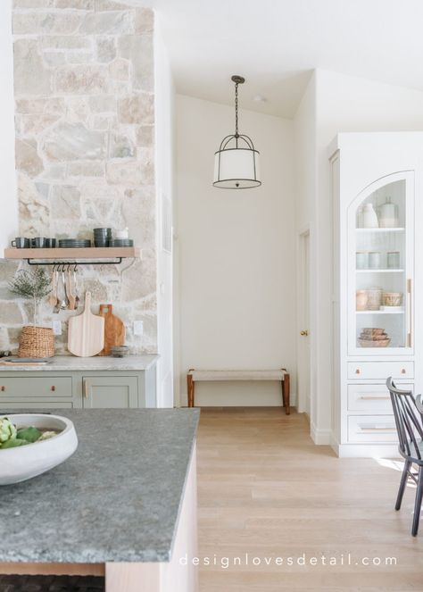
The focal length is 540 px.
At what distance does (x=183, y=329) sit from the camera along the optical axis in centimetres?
629

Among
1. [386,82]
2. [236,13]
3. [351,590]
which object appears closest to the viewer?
[351,590]

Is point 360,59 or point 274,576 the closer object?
point 274,576

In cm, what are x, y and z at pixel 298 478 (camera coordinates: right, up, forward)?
(64, -134, 399)

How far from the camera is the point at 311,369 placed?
5.14m

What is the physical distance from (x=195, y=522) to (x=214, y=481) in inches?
73.5

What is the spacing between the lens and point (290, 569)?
2730mm

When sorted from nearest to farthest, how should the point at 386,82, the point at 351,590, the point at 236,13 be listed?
the point at 351,590 < the point at 236,13 < the point at 386,82

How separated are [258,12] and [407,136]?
1.52m

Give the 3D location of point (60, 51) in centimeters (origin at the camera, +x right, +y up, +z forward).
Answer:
(-115, 185, 410)

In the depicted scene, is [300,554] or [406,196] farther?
[406,196]

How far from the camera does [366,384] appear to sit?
4434 millimetres

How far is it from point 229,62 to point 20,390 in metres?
3.34

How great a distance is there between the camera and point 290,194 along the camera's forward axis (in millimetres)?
6234

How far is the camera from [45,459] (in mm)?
1299

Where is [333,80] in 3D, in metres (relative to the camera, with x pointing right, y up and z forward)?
(1.06, 1.88, 4.73)

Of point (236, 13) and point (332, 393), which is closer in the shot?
point (236, 13)

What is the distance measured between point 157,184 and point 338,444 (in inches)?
101

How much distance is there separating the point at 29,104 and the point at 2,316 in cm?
163

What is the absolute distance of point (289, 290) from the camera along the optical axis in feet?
20.5

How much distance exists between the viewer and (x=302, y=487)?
379 cm

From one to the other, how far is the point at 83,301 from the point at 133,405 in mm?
983

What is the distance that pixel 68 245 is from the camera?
3.90 meters
